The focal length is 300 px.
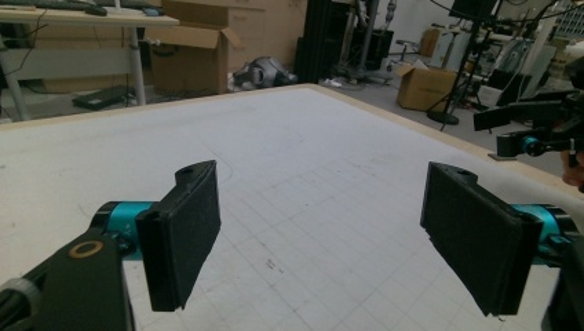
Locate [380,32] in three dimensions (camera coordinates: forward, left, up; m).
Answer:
(3.645, -1.083, 1.627)

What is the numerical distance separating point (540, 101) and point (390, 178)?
7.05 inches

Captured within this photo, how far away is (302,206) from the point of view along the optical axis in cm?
29.2

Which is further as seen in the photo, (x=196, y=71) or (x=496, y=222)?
(x=196, y=71)

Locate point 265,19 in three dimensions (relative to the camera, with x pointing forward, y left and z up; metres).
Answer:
(2.874, 0.262, 1.401)

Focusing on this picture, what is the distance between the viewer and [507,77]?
2.868 metres

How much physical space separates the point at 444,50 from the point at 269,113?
3.722 meters

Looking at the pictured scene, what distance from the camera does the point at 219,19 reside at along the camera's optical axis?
226.0 centimetres

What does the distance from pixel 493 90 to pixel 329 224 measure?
3.201 metres

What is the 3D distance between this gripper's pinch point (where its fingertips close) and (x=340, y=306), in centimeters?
12.6

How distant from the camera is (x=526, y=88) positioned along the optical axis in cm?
286.8

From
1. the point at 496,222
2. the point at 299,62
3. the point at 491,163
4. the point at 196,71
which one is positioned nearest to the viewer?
the point at 496,222

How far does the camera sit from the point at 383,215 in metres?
0.294

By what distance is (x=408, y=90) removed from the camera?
8.849 feet

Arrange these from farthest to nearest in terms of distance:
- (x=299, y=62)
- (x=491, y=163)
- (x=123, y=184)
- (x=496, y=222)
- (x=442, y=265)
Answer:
(x=299, y=62) > (x=491, y=163) > (x=123, y=184) > (x=442, y=265) > (x=496, y=222)

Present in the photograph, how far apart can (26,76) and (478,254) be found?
6.632 ft

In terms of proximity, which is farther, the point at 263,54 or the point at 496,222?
the point at 263,54

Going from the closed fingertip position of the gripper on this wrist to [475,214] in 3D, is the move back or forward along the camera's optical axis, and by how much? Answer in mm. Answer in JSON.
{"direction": "back", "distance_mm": 38}

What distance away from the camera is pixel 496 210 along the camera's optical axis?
0.225 ft

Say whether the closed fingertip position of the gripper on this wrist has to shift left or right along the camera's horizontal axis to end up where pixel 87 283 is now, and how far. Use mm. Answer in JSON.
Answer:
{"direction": "left", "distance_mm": 46}

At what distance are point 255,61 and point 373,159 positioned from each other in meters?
2.348

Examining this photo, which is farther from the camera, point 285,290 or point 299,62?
point 299,62

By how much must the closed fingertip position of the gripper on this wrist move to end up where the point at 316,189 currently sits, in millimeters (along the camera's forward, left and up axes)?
(207, -16, -18)

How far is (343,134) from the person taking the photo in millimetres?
459

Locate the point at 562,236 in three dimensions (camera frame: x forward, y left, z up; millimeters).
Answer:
(68, -62, -16)

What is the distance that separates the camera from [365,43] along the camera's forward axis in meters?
3.493

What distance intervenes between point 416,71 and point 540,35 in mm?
1280
